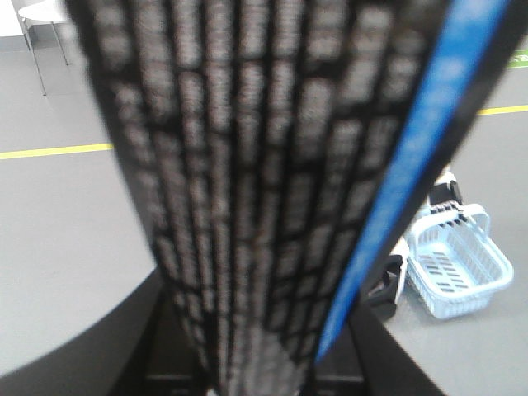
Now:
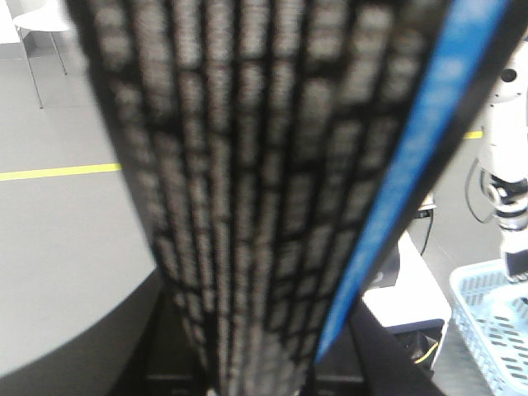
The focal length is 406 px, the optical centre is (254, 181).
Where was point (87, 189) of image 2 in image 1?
[88, 165]
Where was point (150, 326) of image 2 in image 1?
on the gripper
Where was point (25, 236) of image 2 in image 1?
[31, 205]
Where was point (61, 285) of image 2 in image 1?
[65, 245]
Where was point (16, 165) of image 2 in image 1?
[21, 144]
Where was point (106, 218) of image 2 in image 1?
[106, 190]
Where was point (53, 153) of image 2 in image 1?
[55, 134]
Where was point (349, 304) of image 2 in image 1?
on the gripper
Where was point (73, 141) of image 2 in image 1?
[74, 124]
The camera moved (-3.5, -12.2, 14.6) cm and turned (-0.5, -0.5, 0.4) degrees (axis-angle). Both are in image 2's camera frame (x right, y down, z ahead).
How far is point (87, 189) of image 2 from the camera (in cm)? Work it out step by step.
Same point in image 1: (88, 165)
Lens distortion: small
Corrected for the turn = (88, 165) rotated by (0.5, 0.5, -0.4) degrees = (92, 163)
Shift in y = 163 - 189 = -26 px
Pixels from centre = 163 - 181 = -18 px
Depth = (focal length · move down - pixels from centre · move ahead) / shift = (406 · (-12.2) - (-18) · 14.6) / (-26) = (-4953.2 - (-262.8)) / (-26) = -4690.4 / (-26) = 180.4 cm
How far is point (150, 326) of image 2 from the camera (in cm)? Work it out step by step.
Same point in image 1: it moves with the camera, so can't triangulate
Depth by eye ≈ 8.1 cm
